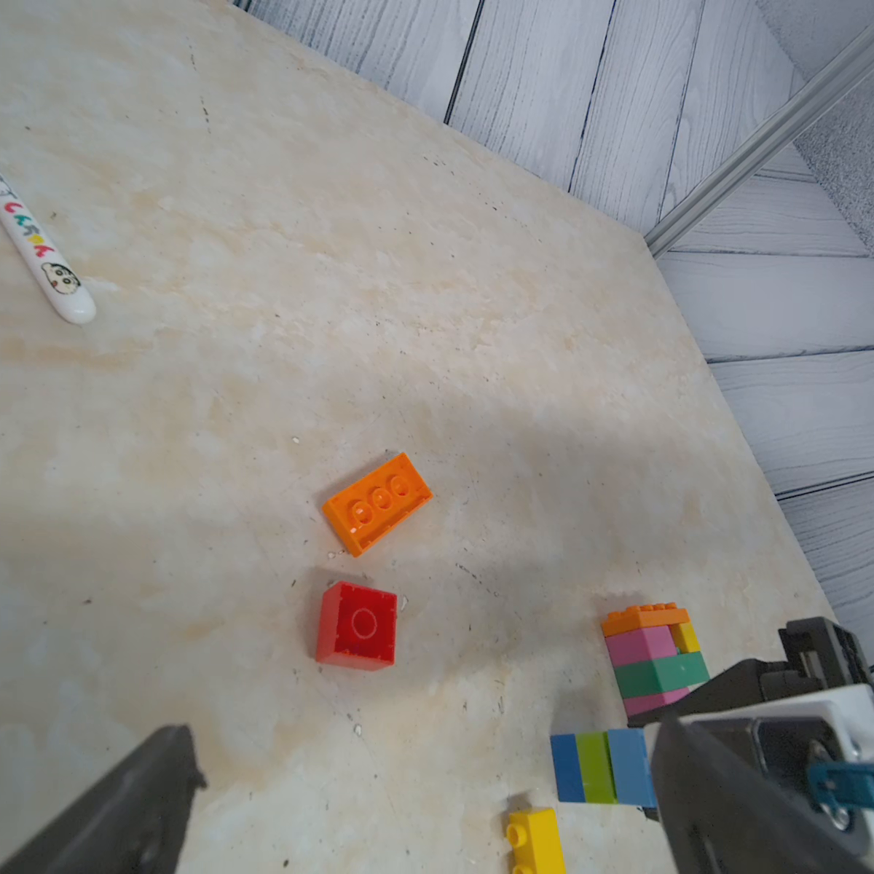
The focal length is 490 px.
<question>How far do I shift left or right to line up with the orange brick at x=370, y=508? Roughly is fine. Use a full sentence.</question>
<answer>Measured sideways from the fingers, the position of the orange brick at x=370, y=508 is 2 cm left.</answer>
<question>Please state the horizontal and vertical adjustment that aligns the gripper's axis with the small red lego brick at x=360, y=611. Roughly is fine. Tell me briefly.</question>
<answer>Move the gripper 2 cm left and 7 cm down.</answer>
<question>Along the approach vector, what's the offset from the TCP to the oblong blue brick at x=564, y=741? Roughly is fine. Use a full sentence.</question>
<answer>To be level with the oblong blue brick at x=564, y=741, the gripper must still advance 12 cm.</answer>
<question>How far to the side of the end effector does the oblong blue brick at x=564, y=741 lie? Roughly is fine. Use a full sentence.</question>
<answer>The horizontal offset in the image from the tool tip to the oblong blue brick at x=564, y=741 is 8 cm right.</answer>
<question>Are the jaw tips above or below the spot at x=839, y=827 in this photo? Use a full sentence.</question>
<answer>The jaw tips appear above the spot at x=839, y=827 in the photo.</answer>
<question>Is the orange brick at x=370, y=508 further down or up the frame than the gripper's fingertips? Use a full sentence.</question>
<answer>The orange brick at x=370, y=508 is further up in the frame.</answer>
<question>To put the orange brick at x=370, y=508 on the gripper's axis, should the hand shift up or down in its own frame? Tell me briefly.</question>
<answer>The gripper should go down.</answer>
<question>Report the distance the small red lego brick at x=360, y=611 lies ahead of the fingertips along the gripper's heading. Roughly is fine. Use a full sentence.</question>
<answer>The remaining forward travel before the fingers are even with the small red lego brick at x=360, y=611 is 11 cm.</answer>
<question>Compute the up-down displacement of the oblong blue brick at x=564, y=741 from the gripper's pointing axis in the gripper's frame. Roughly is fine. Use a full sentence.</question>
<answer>In the end effector frame, the vertical misalignment between the approach axis and the oblong blue brick at x=564, y=741 is 17 cm down.</answer>
